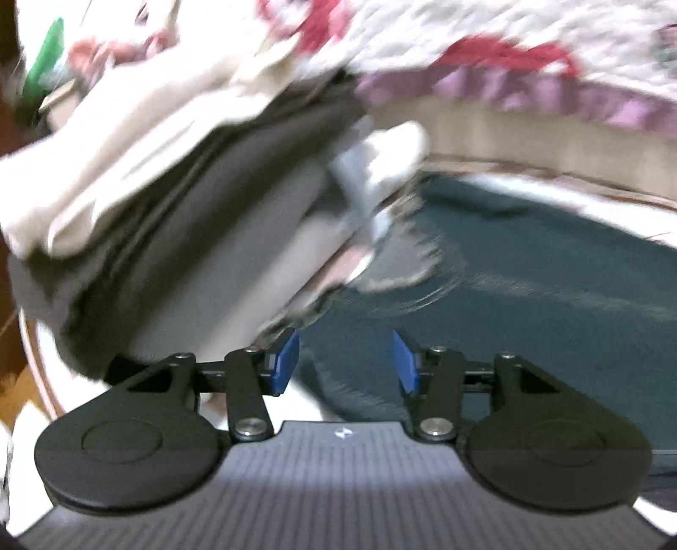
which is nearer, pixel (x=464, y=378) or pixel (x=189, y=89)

Pixel (x=464, y=378).

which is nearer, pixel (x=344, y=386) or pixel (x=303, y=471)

Pixel (x=303, y=471).

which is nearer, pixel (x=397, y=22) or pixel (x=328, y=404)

Pixel (x=328, y=404).

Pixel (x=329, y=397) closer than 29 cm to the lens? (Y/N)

Y.

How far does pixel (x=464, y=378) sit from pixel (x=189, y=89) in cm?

23.3 cm.

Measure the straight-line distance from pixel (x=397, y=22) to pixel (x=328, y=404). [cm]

39.8 cm.

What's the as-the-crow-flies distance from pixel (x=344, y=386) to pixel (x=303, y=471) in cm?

16.6 cm.

